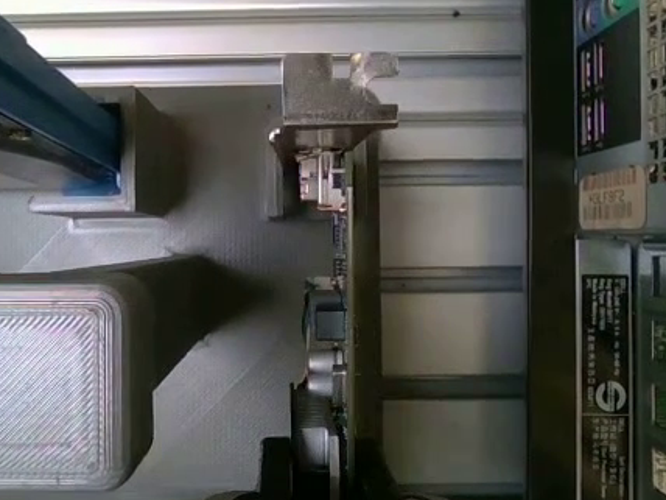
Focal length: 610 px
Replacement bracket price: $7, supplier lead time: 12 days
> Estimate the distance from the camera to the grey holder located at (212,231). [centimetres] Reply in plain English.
Roughly 21.8 centimeters.
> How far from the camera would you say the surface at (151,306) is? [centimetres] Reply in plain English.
Roughly 9.5 centimeters from the viewpoint.
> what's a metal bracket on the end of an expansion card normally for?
It fixes the card to the computer case and holds its external ports in place.
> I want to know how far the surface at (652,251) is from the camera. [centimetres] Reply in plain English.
21.0 centimeters, roughly.
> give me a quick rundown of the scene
A circuit card with a metal bracket stands on edge in the middle, seen from above, with the gripper at the bottom of the frame. Grey parts and a blue object are on the left, over a grey surface. On the right are a ribbed light panel, a dark strip and some labelled computer hardware.
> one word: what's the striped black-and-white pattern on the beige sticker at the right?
Barcode
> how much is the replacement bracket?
$7
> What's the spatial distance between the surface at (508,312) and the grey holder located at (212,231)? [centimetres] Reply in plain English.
About 11.2 centimeters.
